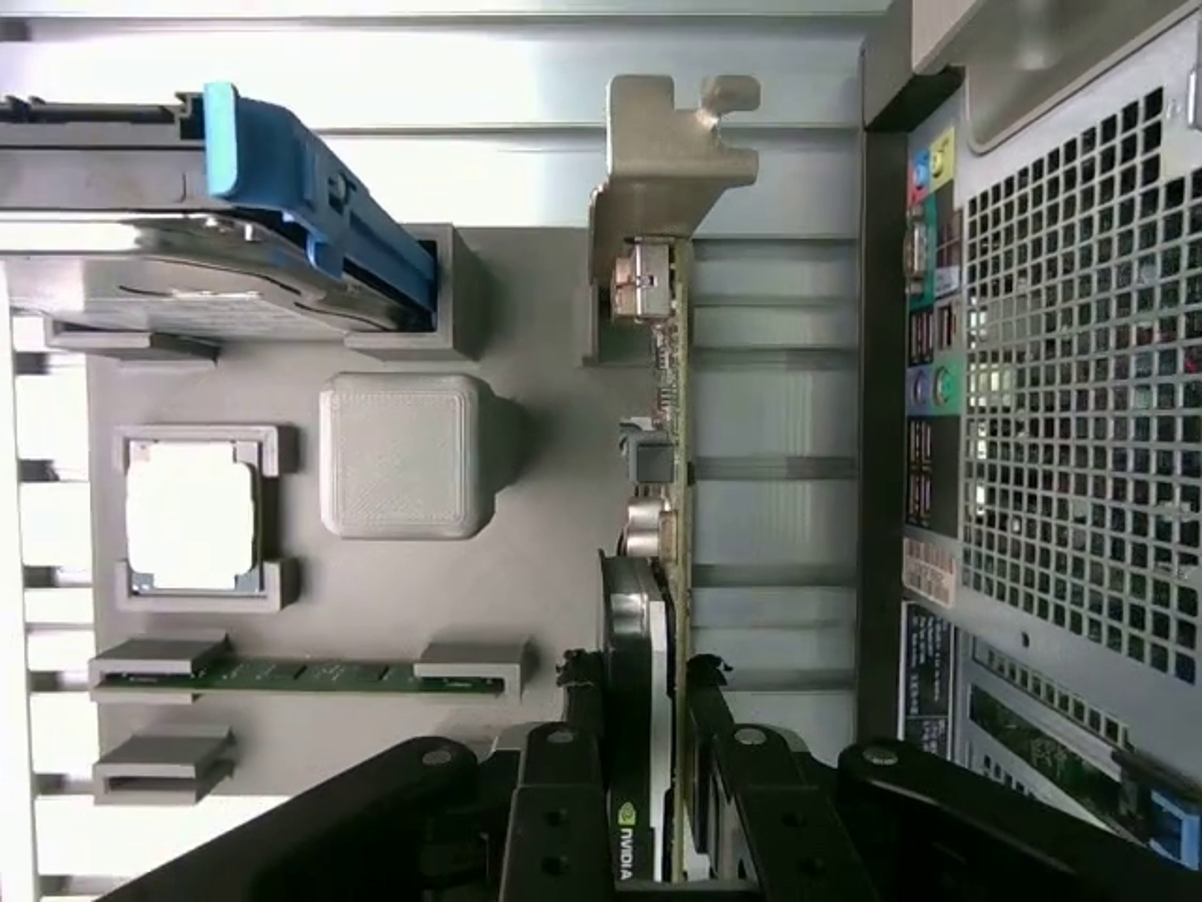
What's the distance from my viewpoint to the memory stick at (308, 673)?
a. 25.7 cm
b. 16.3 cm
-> a.
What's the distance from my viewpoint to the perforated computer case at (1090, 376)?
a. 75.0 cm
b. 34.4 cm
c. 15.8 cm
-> c.
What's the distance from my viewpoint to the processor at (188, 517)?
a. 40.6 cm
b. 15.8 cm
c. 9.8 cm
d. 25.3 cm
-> d.
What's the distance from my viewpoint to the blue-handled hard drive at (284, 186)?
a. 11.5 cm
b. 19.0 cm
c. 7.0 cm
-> a.
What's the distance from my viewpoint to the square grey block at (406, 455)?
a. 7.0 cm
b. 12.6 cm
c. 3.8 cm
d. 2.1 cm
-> b.
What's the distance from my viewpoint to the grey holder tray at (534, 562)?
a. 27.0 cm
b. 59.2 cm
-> a.
